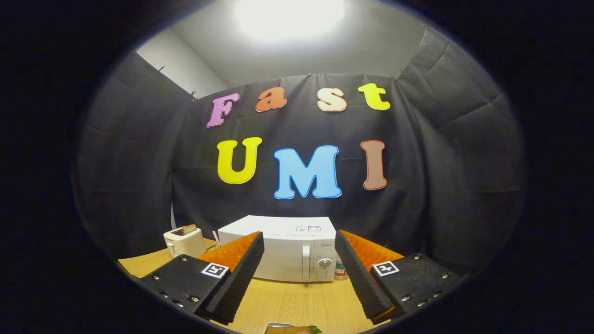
The surface at column 196, row 166 lies at roughly 87.5 centimeters from the camera.
Of the surface at column 286, row 271 and the surface at column 292, row 114, the shallower in depth is the surface at column 286, row 271.
From the viewpoint of this photo, the surface at column 387, row 204 is 70.8 centimeters away.
In this image, the depth of the surface at column 229, row 183 is roughly 83.7 centimeters.
The Euclidean distance from the surface at column 292, row 114 to the surface at column 198, row 141 measures 72.4 centimeters.
